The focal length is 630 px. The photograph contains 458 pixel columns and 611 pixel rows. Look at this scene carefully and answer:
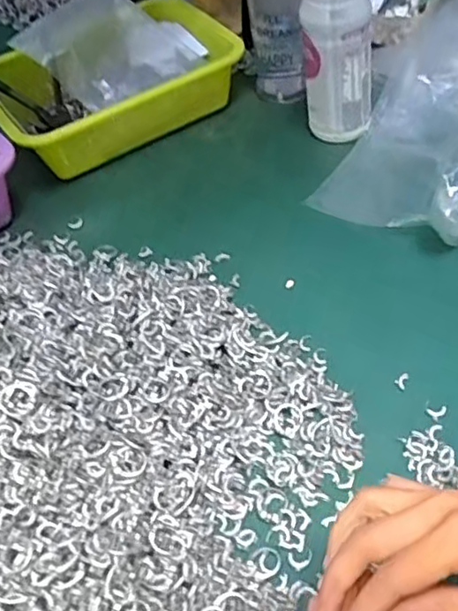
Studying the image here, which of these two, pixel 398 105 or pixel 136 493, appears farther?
pixel 398 105

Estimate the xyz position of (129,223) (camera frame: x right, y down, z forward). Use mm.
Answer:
(-96, -79, 625)

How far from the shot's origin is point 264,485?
1.395 feet

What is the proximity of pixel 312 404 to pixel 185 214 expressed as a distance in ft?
0.84

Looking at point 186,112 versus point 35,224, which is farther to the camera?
point 186,112

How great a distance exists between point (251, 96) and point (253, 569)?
1.803 feet

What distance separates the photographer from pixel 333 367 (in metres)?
0.48

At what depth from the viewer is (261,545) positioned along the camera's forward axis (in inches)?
15.74

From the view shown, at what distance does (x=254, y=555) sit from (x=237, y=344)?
164 millimetres

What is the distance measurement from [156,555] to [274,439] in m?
0.11

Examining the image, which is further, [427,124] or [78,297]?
[427,124]

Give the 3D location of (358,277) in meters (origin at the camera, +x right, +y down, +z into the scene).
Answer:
(0.113, -0.024, 0.537)

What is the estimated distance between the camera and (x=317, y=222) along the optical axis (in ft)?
1.95

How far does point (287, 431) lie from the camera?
0.45m

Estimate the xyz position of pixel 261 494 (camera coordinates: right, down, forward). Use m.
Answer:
(0.023, 0.128, 0.422)

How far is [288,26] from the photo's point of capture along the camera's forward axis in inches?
26.29

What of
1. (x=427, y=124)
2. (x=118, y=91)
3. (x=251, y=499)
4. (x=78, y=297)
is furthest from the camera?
(x=118, y=91)

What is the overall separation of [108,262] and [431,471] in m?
0.34

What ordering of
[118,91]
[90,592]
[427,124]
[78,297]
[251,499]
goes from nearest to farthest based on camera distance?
[90,592]
[251,499]
[78,297]
[427,124]
[118,91]

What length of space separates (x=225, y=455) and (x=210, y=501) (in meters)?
0.03

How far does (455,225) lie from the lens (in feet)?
1.74

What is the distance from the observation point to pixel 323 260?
558mm

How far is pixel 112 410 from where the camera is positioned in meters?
0.45
